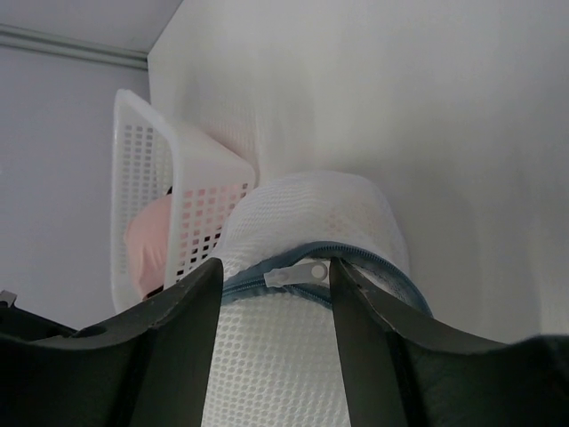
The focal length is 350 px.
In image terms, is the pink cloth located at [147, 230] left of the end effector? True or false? true
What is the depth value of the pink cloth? approx. 414 millimeters
